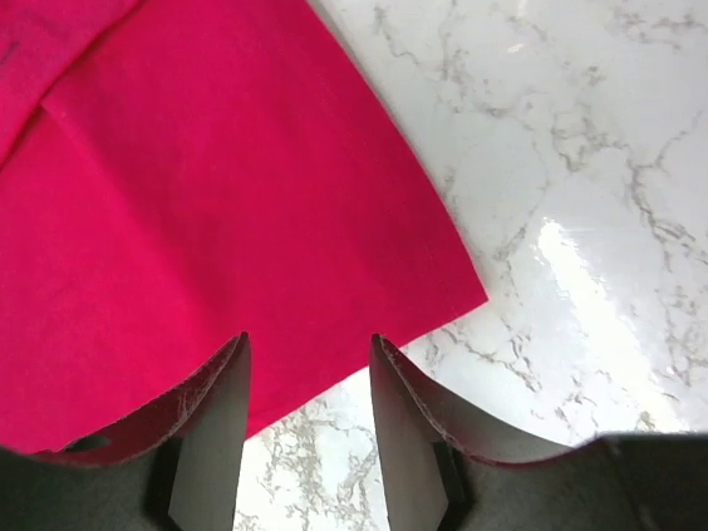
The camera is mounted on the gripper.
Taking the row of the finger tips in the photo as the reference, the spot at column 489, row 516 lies below it.
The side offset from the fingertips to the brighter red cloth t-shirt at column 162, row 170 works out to 0.070 m left.
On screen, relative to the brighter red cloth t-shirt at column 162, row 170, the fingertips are lower.
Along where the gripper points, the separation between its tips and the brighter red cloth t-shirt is 0.111 m.
